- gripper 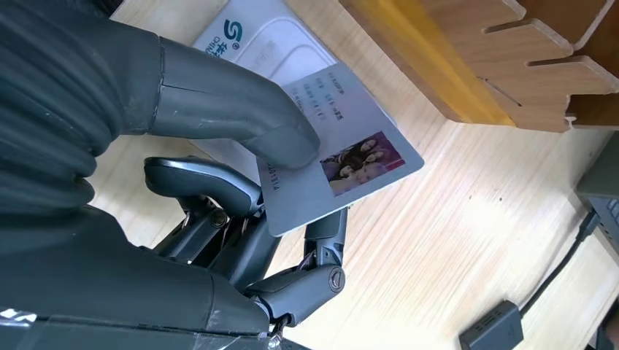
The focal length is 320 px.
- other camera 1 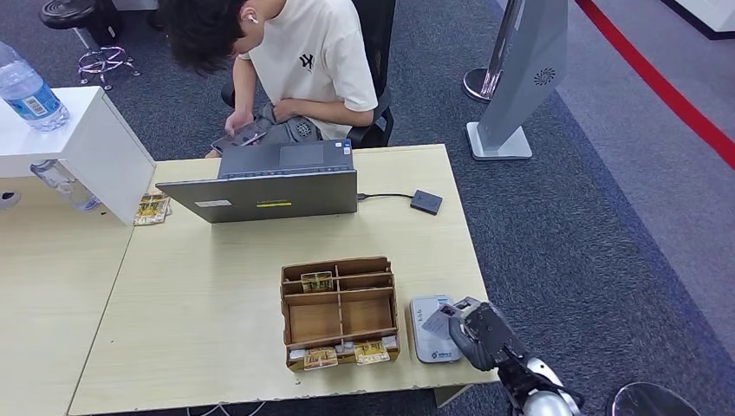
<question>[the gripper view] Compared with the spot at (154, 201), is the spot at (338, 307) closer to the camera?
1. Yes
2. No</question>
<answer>2</answer>
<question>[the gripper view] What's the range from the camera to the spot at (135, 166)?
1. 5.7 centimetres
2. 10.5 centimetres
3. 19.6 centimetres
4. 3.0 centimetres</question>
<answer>3</answer>
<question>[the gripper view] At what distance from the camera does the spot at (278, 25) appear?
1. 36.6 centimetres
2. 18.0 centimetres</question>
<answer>2</answer>
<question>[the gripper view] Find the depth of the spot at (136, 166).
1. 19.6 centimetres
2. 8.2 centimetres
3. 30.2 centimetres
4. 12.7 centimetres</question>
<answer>1</answer>
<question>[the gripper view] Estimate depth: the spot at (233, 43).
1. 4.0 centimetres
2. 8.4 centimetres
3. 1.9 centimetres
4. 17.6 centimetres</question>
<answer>4</answer>
